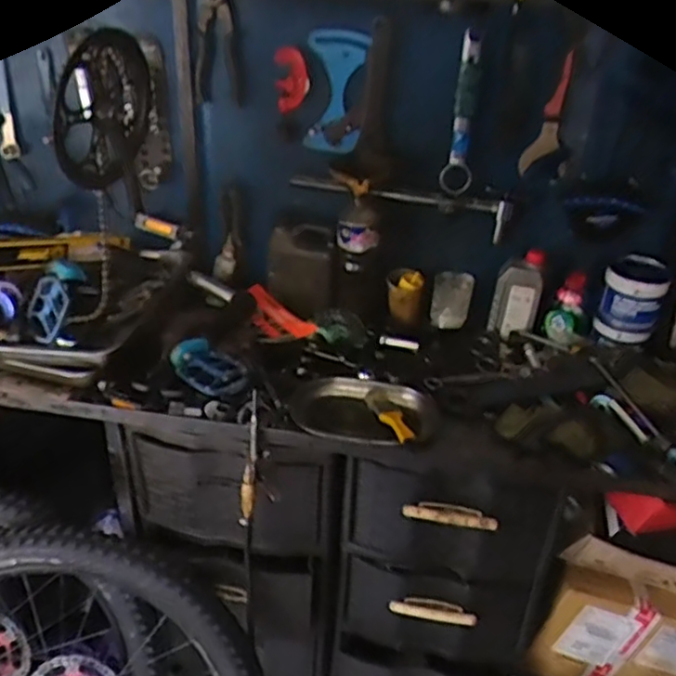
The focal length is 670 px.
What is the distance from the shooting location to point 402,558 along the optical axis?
43.84 inches

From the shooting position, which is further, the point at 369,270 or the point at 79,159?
the point at 369,270

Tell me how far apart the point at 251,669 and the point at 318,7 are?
1.068 metres

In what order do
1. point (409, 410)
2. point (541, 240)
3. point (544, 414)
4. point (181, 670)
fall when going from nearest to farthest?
point (544, 414) → point (409, 410) → point (541, 240) → point (181, 670)

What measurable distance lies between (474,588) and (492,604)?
52mm

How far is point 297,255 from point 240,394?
30.4cm

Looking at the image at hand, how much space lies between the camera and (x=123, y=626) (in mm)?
1206

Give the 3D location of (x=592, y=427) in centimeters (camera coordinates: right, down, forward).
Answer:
(38.8, 13.6, 102.3)

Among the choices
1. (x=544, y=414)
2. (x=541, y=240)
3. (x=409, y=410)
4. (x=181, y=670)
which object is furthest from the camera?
(x=181, y=670)

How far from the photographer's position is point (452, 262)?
49.36 inches

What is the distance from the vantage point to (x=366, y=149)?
45.50 inches

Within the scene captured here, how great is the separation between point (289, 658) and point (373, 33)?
1144mm

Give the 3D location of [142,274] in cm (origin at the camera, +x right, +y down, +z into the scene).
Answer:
(-37.2, -12.1, 128.2)

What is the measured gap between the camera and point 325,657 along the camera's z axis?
127.1 centimetres

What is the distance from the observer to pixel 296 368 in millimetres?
1155

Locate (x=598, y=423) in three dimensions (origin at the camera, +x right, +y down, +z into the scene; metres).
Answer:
(0.395, 0.130, 1.020)

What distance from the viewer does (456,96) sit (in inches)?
43.53

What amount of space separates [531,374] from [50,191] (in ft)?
3.075

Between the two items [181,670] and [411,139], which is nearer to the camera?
[411,139]

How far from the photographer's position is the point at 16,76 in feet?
3.967

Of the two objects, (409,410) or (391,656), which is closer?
(409,410)

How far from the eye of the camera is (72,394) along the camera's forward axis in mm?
1049

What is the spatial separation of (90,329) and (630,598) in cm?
100.6
